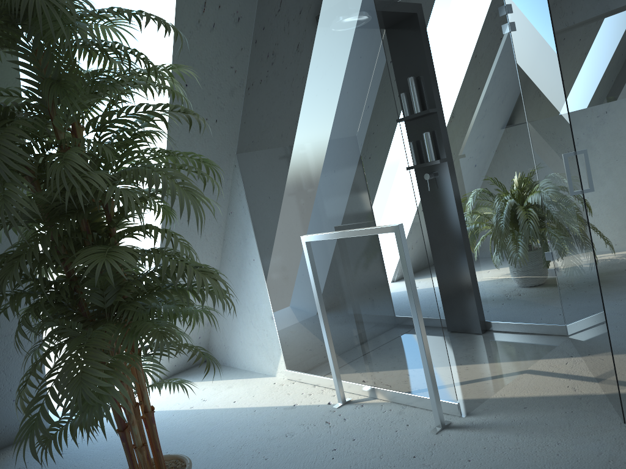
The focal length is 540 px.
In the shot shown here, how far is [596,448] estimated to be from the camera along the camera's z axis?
1.85 meters

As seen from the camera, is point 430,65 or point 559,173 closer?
point 559,173

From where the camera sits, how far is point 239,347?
3.58m

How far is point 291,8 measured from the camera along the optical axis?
2502 millimetres

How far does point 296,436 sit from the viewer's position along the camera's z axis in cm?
245

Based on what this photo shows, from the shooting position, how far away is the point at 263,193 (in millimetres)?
3000

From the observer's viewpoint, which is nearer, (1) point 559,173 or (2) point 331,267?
(1) point 559,173

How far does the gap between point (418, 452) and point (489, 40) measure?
82.8 inches

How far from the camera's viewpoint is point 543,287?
117 inches

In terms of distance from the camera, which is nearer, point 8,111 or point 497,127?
point 8,111

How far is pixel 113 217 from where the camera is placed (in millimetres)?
1688

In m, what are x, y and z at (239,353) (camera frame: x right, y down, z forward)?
(-0.49, 0.80, 3.61)

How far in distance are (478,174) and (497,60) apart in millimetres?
630

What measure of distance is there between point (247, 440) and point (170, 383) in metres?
0.58

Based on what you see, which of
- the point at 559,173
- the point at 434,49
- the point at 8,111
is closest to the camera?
the point at 8,111

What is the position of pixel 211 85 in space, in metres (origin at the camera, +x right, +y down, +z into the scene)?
(-0.52, -0.76, 2.77)

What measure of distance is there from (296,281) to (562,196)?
4.54ft

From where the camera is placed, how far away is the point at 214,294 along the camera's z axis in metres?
1.60

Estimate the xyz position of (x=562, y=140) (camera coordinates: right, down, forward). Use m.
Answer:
(0.94, -0.35, 2.04)

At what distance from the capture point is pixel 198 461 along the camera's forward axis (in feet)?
7.92

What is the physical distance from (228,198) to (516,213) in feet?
5.44

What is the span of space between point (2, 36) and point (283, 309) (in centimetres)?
198

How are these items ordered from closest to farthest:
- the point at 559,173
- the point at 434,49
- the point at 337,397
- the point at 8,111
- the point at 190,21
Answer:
1. the point at 8,111
2. the point at 559,173
3. the point at 190,21
4. the point at 337,397
5. the point at 434,49
